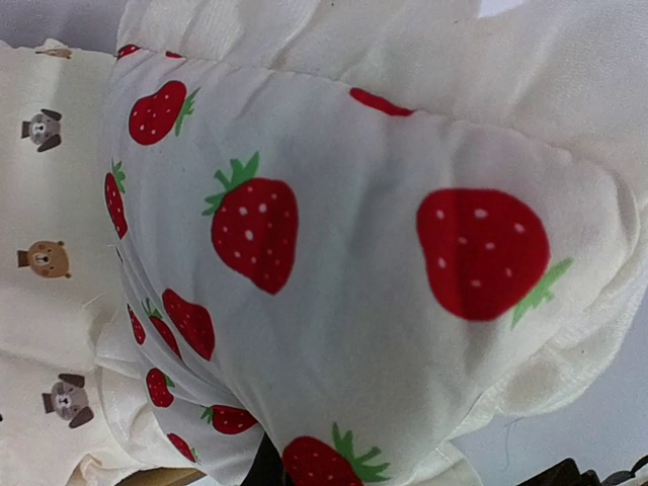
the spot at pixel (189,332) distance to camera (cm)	8.7
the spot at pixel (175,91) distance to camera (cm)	8.7
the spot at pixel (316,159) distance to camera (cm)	6.6
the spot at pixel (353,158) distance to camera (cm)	6.4
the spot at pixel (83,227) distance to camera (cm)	16.9
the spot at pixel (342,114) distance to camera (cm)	6.7
